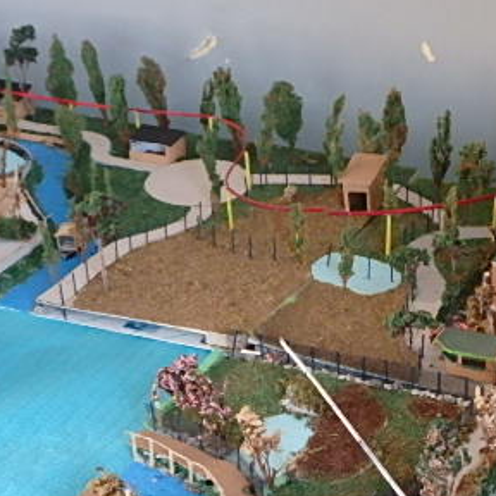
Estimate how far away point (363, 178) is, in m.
1.57
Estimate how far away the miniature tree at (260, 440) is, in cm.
114.4
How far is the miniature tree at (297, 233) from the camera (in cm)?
147.1
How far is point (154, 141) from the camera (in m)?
1.59
